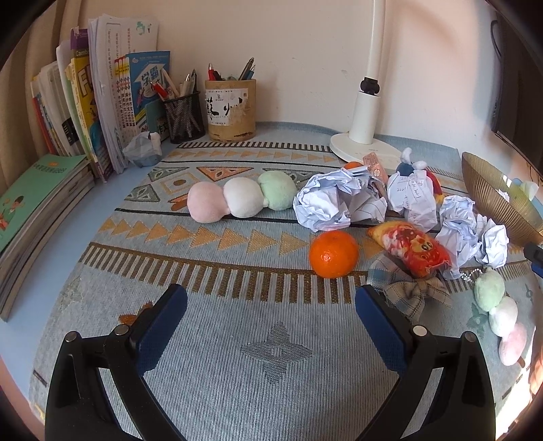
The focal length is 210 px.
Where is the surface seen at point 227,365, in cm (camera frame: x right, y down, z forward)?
(-2.6, 8.7, 10.8)

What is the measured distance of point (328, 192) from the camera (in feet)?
0.479

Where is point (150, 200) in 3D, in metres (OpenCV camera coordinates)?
(-0.149, -0.033, 0.231)

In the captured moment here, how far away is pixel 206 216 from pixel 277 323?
0.114 metres

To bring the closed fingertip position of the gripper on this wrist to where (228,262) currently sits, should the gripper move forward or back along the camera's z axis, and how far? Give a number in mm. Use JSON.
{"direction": "forward", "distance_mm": 38}

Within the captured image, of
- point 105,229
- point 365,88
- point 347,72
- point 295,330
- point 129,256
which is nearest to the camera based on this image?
point 295,330

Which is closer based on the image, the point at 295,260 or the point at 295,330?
the point at 295,330

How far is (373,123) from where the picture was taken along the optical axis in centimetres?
31.9

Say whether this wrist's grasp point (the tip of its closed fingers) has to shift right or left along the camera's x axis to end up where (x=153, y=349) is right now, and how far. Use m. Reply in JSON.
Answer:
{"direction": "left", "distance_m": 0.047}

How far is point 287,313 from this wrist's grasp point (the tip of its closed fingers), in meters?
0.030

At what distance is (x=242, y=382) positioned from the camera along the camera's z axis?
0.100 metres

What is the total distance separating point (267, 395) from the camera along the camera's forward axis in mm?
95

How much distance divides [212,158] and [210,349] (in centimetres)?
28.1

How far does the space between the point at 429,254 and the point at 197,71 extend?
0.500m

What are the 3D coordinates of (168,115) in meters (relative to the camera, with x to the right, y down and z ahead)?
(-0.207, -0.228, 0.349)

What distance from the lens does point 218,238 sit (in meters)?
0.188

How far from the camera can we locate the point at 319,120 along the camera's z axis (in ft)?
1.321

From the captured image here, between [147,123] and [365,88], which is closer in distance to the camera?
[365,88]

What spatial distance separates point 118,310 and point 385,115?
0.551 metres

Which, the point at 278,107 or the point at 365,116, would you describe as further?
the point at 278,107

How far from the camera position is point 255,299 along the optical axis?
0.145 m

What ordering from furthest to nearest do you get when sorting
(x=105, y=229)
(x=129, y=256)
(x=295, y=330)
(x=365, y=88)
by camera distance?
(x=365, y=88), (x=105, y=229), (x=129, y=256), (x=295, y=330)

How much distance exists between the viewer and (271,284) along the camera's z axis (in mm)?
155

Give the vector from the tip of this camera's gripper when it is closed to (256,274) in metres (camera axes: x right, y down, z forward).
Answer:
(-0.010, 0.003, 0.030)

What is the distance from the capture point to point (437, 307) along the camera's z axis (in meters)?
0.129

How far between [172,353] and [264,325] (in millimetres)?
67

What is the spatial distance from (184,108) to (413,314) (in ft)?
1.496
